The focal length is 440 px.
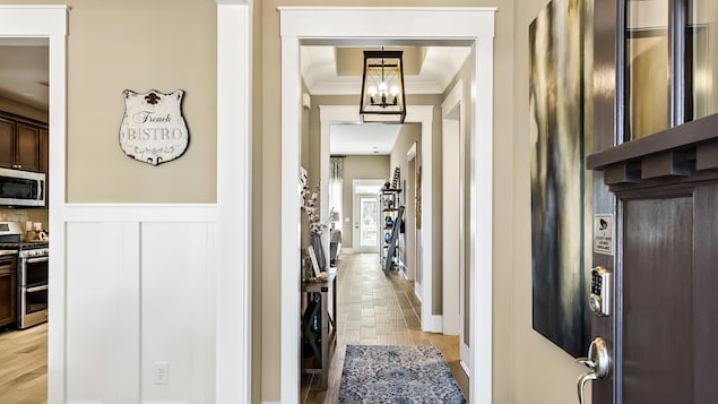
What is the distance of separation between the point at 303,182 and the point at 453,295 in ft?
6.55

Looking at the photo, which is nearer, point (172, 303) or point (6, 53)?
point (172, 303)

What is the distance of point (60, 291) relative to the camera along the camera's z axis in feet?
8.56

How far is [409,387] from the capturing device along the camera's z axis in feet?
10.5

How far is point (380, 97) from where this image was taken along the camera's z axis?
12.5 ft

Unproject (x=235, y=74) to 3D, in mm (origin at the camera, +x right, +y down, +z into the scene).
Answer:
(-652, -676, 2328)

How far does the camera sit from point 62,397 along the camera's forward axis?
2.60 m

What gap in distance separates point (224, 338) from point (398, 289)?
5450mm

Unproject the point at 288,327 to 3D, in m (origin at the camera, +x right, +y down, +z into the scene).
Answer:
(-0.41, 0.74, 2.60)

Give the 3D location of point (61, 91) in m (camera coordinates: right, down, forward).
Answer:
(-1.75, -0.65, 2.60)

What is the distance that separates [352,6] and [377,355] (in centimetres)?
285

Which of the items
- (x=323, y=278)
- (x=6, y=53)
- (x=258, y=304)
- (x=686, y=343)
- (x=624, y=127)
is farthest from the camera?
(x=6, y=53)

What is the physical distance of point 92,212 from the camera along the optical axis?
2604 millimetres

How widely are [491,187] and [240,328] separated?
1.63 meters

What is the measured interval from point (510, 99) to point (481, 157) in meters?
0.39

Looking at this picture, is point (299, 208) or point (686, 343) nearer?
point (686, 343)

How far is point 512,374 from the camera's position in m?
2.58

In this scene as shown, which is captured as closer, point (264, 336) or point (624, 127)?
point (624, 127)

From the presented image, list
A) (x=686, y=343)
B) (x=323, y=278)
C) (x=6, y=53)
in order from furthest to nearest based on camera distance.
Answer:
(x=6, y=53) > (x=323, y=278) > (x=686, y=343)

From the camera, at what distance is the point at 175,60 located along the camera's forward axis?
2.60 m

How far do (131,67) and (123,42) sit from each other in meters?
0.16

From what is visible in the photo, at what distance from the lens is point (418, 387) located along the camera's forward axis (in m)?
3.21

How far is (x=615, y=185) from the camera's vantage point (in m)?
0.84
